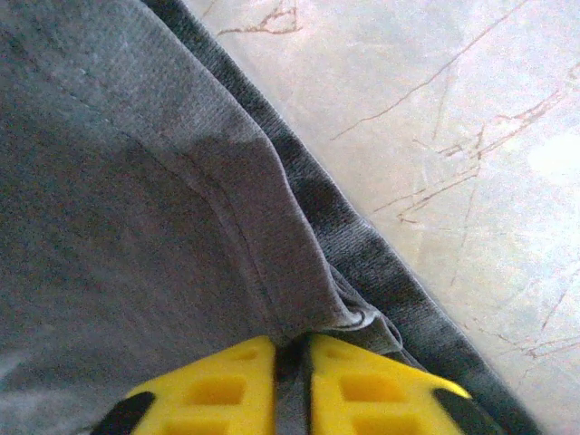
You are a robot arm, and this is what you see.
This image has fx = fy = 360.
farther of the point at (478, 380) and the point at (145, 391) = the point at (478, 380)
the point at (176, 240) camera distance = 93 mm
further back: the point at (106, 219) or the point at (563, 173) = the point at (106, 219)
